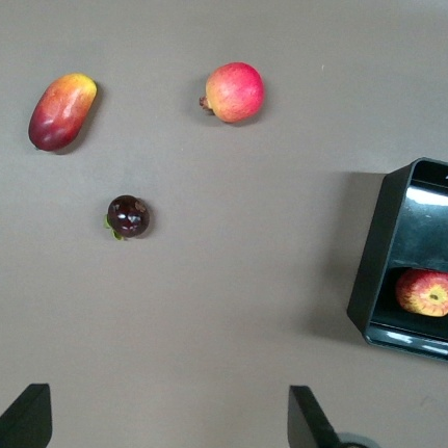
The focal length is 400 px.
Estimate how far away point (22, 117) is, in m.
0.605
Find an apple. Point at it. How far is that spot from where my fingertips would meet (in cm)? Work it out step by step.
Where the fingertips would meet: at (169, 406), depth: about 16.4 cm
Apple: at (425, 291), depth: about 54.1 cm
Ahead = object depth - fingertip depth = 54.1 - 16.4 = 37.7 cm
Right of the fingertips: about 32.3 cm
Down from the fingertips: about -1.1 cm
Straight-line distance = sqrt(ahead^2 + right^2 + down^2) = sqrt(37.7^2 + 32.3^2 + (-1.1)^2) = 49.7 cm
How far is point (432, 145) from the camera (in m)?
0.580
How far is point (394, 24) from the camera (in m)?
0.564
